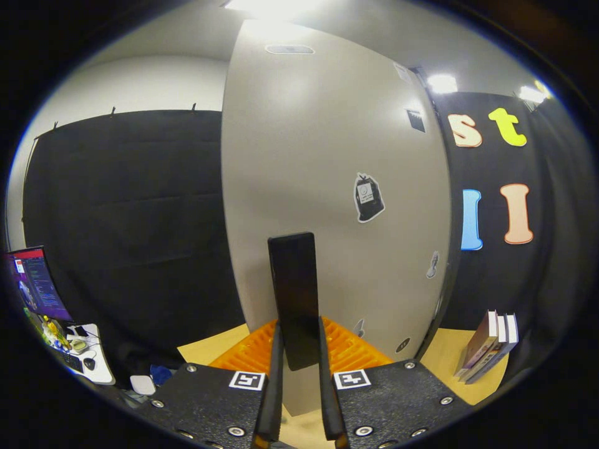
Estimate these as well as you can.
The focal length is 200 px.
1. What's the straight distance from the wooden tabletop @ (447, 355) over to the pale cabinet door @ (329, 187), in cm?
77.7
2. Which one is more distant from the lens: the spot at (473, 176) or the wooden tabletop @ (447, 355)?
spot at (473, 176)
3. Need depth of the pale cabinet door @ (329, 187) from the camera. (Unit: cm)
15.8
4. The spot at (466, 179) — depth, in cm?
66.0
5. So how far away from us is the spot at (229, 299) in this picture, in cm?
107.6
6. What's the camera's distance to the spot at (316, 132), in cm?
15.0
7. How far is the spot at (206, 125) from me, looking through this camera, in cm?
104.1
